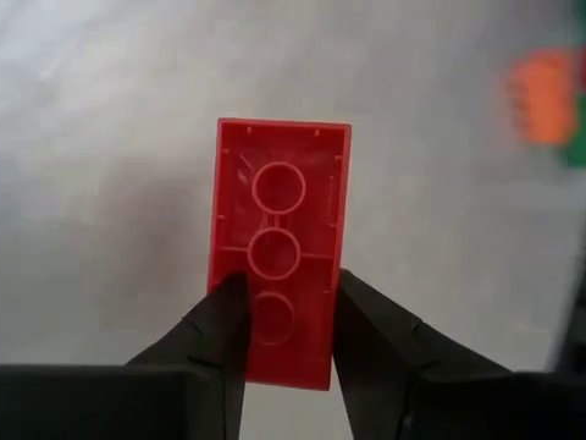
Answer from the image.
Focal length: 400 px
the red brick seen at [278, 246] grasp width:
3.2cm
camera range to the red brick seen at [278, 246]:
9.8cm
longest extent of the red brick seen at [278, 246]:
6.4cm
